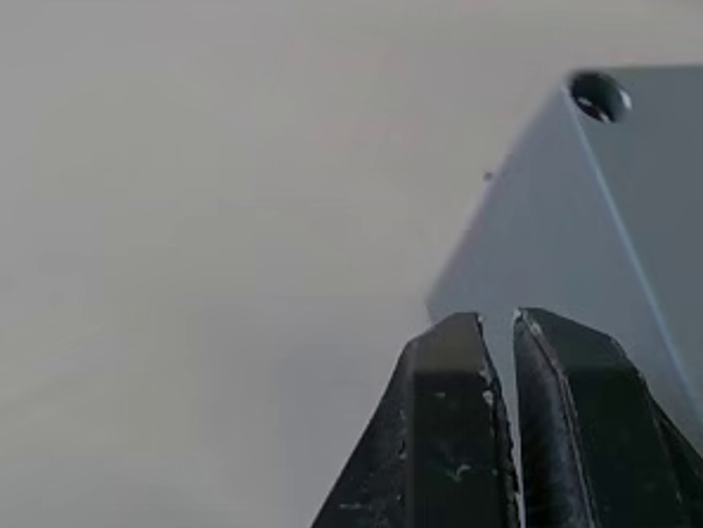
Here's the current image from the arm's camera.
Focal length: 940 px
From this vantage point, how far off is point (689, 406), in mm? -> 94 mm
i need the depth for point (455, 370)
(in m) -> 0.080 m
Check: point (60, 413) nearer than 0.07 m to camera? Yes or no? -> no
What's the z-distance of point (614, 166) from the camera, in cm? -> 10.5 cm
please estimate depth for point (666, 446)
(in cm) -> 7.1 cm
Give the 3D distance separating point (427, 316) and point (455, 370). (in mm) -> 70 mm
